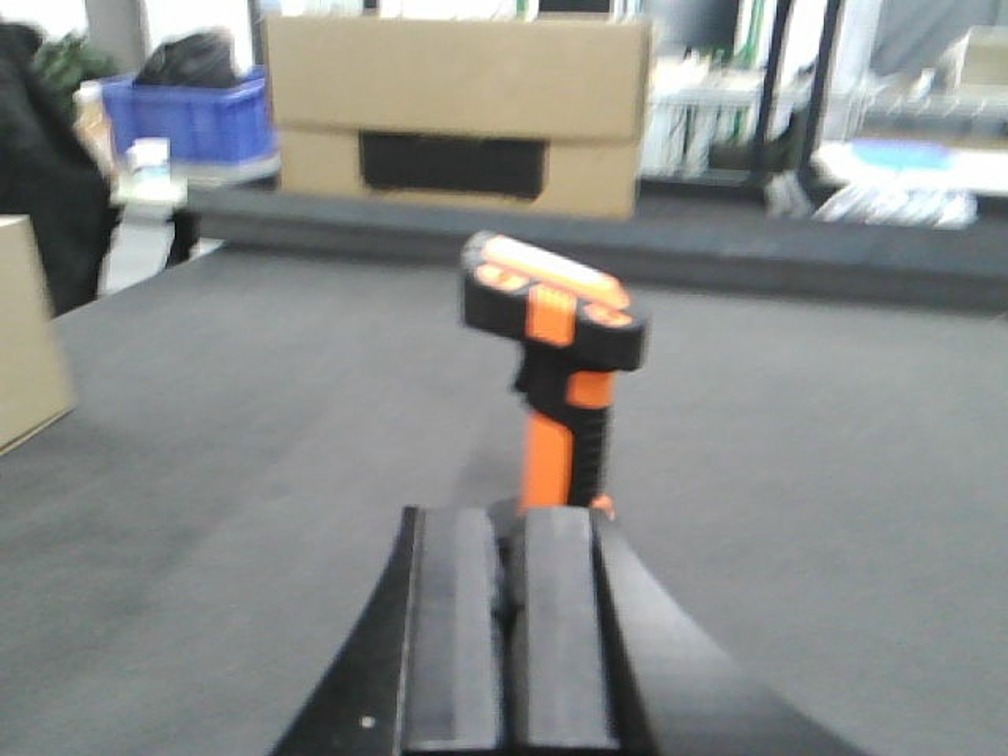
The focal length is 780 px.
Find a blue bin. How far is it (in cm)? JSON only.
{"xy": [222, 126], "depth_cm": 188.5}
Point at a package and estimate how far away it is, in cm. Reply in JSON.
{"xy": [484, 114], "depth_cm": 100.1}
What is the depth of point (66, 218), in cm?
115.3
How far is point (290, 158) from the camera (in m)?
1.080
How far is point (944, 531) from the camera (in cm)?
49.4
